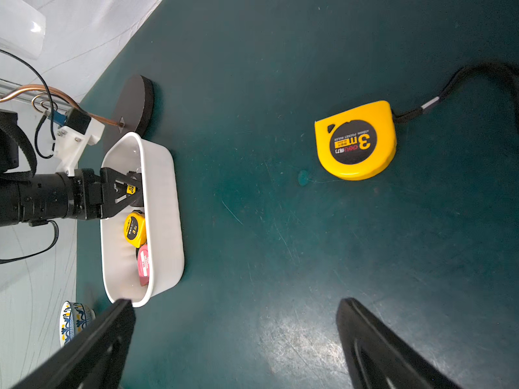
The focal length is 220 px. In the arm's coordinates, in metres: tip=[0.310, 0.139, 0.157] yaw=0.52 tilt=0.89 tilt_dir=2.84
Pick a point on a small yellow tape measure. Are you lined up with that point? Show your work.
Small yellow tape measure: at (356, 138)
Spot straight below the gripper: (329, 266)
Gap right in the image ≈ 0.034 m
Gap up in the image ≈ 0.102 m
Image right, in the arm's axes = (cos(yaw), sin(yaw)) = (cos(0.52), sin(0.52)) = (0.868, 0.497)
Image up, in the arm's axes = (-sin(yaw), cos(yaw)) = (-0.497, 0.868)
Move = gap right × image right + gap up × image up = 0.034 × (0.868, 0.497) + 0.102 × (-0.497, 0.868) = (-0.021, 0.105) m
New position = tip + move = (0.310, 0.139) + (-0.021, 0.105) = (0.289, 0.244) m
Distance to move = √((-0.021)² + 0.105²) = 0.107 m
Lined up (within 0.02 m)? 0.107 ≥ 0.02, so no
